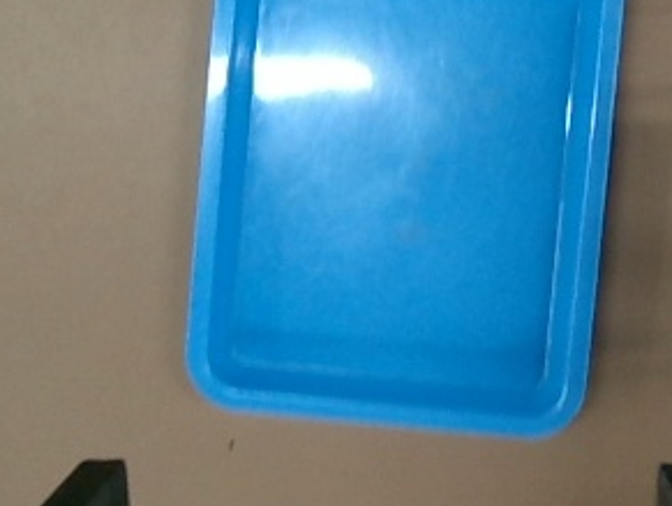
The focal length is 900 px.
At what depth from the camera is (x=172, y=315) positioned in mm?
638

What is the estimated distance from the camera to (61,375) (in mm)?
653

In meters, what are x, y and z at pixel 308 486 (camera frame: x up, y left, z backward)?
(-0.160, 0.017, -0.641)

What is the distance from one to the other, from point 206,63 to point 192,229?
0.373 ft

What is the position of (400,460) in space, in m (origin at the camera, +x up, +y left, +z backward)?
(-0.143, -0.046, -0.631)

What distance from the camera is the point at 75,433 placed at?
65.7cm

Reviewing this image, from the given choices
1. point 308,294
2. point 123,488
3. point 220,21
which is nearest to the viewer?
point 123,488

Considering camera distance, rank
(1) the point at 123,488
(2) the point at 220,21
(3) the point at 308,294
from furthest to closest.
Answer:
(3) the point at 308,294, (2) the point at 220,21, (1) the point at 123,488

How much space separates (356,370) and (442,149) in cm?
16.2

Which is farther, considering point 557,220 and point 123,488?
point 557,220

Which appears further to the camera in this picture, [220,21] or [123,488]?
[220,21]

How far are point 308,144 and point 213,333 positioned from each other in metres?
0.141

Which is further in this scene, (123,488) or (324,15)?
(324,15)

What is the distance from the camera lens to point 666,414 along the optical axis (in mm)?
605

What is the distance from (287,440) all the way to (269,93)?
238 millimetres

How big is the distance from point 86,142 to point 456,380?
0.984ft

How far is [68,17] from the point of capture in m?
0.622

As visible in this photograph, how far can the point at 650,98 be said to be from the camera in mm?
580

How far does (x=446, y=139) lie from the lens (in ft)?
1.968

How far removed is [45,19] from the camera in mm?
624

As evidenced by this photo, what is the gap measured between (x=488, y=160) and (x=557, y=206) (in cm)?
5.7

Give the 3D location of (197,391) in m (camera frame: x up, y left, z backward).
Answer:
(-0.094, 0.093, -0.643)

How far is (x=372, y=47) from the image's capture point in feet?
1.962
